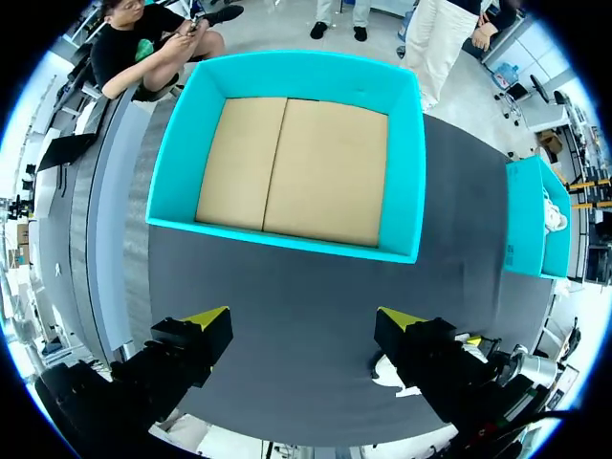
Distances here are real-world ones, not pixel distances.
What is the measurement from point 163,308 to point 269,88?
54.4 centimetres

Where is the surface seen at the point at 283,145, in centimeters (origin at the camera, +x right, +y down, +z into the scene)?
(-3.9, -16.8, 35.5)

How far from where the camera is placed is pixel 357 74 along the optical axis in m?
0.248

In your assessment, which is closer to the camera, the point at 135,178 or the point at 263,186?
the point at 263,186

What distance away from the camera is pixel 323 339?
0.363m

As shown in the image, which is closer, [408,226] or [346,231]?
[408,226]

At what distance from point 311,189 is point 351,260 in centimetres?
14.6

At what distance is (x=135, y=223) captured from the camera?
38.1 cm

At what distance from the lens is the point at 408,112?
0.242 m

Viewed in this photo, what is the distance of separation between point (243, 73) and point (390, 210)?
0.362m

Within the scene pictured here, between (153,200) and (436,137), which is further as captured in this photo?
(436,137)

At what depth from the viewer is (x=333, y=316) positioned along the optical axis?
361 millimetres

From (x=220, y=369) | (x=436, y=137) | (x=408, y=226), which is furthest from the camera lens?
(x=220, y=369)

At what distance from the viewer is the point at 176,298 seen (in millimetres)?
377

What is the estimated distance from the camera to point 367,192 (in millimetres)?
351

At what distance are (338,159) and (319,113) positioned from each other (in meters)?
0.108

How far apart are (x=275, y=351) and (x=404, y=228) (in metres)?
0.340

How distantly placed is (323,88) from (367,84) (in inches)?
3.30

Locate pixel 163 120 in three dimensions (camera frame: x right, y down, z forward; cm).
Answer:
(-37.2, -30.1, 37.6)

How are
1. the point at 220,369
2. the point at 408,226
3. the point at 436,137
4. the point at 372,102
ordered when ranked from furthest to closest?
the point at 220,369
the point at 436,137
the point at 372,102
the point at 408,226

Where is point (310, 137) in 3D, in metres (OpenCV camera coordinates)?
(0.011, -0.185, 0.353)

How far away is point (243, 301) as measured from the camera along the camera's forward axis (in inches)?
14.54

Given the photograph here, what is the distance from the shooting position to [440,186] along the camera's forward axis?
34.6 cm
